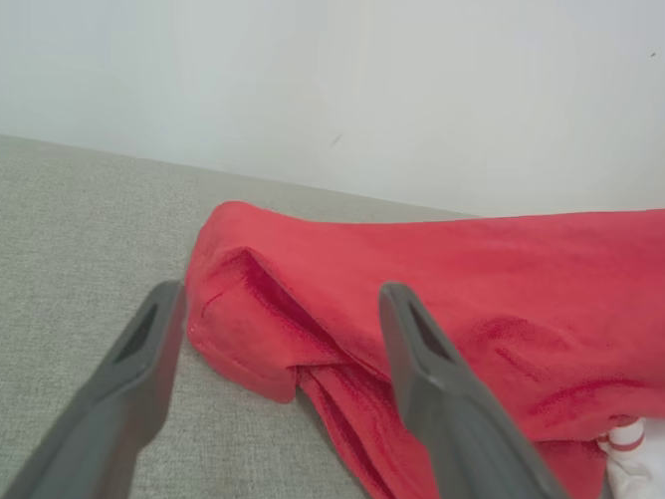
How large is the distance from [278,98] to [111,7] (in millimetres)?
203

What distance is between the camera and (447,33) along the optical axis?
605 mm

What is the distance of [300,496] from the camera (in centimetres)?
17.8

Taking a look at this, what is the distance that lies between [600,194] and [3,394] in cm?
84.3

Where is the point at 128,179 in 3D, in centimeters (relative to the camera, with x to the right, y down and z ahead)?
(-15.2, -5.3, 34.8)

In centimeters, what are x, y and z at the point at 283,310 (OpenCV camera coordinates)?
(-2.2, 2.8, 21.8)

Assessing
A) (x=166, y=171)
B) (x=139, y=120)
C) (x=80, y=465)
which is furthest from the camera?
(x=139, y=120)

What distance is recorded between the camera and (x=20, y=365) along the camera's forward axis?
0.589 ft

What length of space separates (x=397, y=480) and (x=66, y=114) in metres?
0.525

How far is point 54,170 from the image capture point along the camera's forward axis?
326 mm

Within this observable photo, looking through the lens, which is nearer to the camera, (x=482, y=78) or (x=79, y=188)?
(x=79, y=188)

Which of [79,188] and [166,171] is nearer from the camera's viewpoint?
[79,188]

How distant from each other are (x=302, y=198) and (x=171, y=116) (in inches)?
9.47

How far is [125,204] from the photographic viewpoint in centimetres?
30.9

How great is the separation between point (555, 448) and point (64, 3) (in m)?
0.566

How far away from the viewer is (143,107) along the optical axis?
0.541m

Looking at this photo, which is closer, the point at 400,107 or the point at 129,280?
the point at 129,280

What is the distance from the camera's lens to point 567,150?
0.741 metres

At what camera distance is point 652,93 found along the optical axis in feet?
2.399

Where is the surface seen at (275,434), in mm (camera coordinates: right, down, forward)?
(-24, 78, 196)

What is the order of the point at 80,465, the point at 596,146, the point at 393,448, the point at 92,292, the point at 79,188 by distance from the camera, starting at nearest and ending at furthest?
the point at 80,465, the point at 393,448, the point at 92,292, the point at 79,188, the point at 596,146

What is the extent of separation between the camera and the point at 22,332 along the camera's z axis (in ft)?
0.632

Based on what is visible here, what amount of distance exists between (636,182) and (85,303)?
842mm
